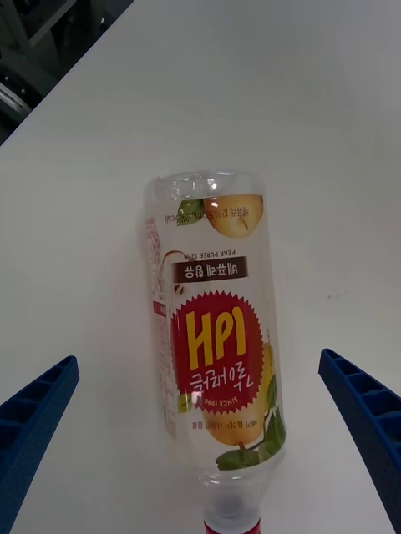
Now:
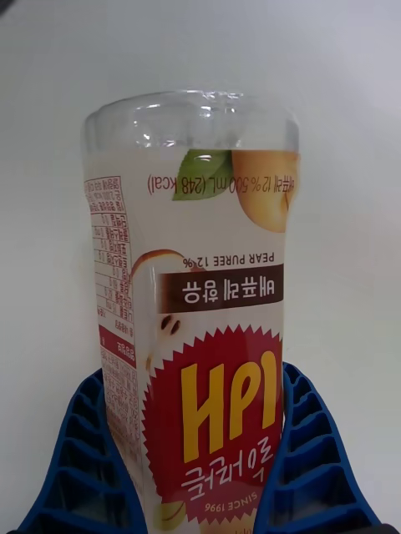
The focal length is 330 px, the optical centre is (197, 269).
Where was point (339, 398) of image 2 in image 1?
[378, 341]
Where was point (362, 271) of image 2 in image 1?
out of view
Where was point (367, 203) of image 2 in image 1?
out of view
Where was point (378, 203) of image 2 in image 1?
out of view
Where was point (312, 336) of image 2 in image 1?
[365, 284]
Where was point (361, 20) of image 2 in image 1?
out of view
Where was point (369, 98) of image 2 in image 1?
out of view
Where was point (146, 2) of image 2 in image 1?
out of view
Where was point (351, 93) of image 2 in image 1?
out of view
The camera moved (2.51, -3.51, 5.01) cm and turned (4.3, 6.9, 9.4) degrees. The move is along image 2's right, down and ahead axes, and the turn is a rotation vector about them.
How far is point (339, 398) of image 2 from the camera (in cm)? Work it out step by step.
In image 1: (378, 341)
Lens distortion: small
With the camera's turn undone = (378, 341) rotated by (-4.3, -6.9, -9.4) degrees = (342, 336)
Disparity in y = 336 - 398 = -62 px
Pixels from centre = 336 - 269 = 67 px
Depth = (focal length * move down - pixels from centre * move ahead) / disparity = (330 * (-3.51) - 67 * 5.01) / (-62) = (-1158.3 - 335.67) / (-62) = -1493.97 / (-62) = 24.1 cm
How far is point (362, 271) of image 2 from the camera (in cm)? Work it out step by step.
In image 1: out of view, so can't triangulate
Depth: about 26.7 cm
